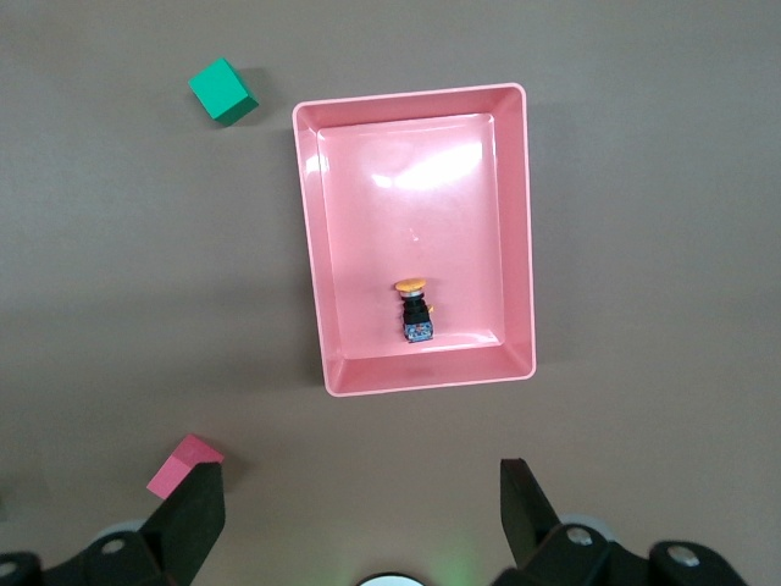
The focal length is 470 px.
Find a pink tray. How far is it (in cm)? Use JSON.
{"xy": [416, 177], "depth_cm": 58.7}
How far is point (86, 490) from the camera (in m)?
0.662
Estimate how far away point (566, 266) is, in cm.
60.9
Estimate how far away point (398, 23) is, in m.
0.553
